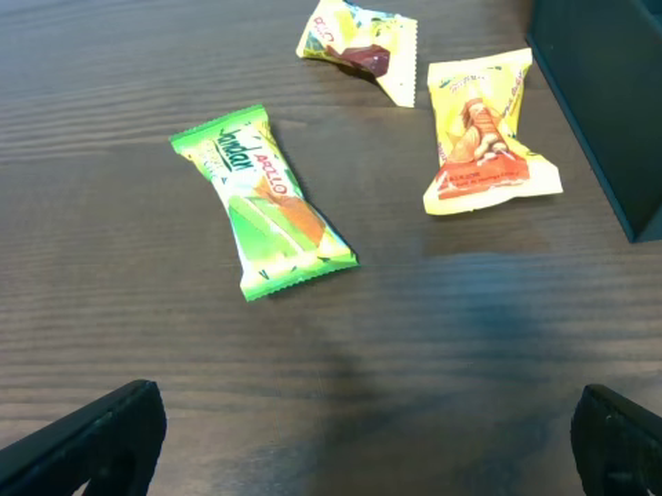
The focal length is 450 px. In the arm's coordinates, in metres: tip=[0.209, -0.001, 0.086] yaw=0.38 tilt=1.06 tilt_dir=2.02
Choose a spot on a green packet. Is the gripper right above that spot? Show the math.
Green packet: pixel (293, 248)
Going straight down, the gripper lands at: (390, 476)
Offset right in the image ~ -0.042 m
Offset up in the image ~ 0.094 m
Image right, in the arm's axes = (cos(yaw), sin(yaw)) = (cos(0.38), sin(0.38)) = (0.929, 0.371)
Image up, in the arm's axes = (-sin(yaw), cos(yaw)) = (-0.371, 0.929)
Move = offset right * image right + offset up * image up = -0.042 * (0.929, 0.371) + 0.094 * (-0.371, 0.929) = (-0.074, 0.072) m
Goal = tip + move = (0.209, -0.001) + (-0.074, 0.072) = (0.135, 0.071) m
Length of the move = sqrt((-0.074)**2 + 0.072**2) = 0.103 m
Lined up (within 0.02 m)? 0.103 >= 0.02, so no
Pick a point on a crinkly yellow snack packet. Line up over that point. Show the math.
Crinkly yellow snack packet: pixel (363, 39)
Going straight down, the gripper lands at: (390, 476)
Offset right in the image ~ -0.010 m
Offset up in the image ~ 0.250 m
Image right, in the arm's axes = (cos(yaw), sin(yaw)) = (cos(0.38), sin(0.38)) = (0.929, 0.371)
Image up, in the arm's axes = (-sin(yaw), cos(yaw)) = (-0.371, 0.929)
Move = offset right * image right + offset up * image up = -0.010 * (0.929, 0.371) + 0.250 * (-0.371, 0.929) = (-0.102, 0.229) m
Goal = tip + move = (0.209, -0.001) + (-0.102, 0.229) = (0.107, 0.228) m
Length of the move = sqrt((-0.102)**2 + 0.229**2) = 0.251 m
Lined up to begin with (within 0.02 m)? 0.251 >= 0.02, so no
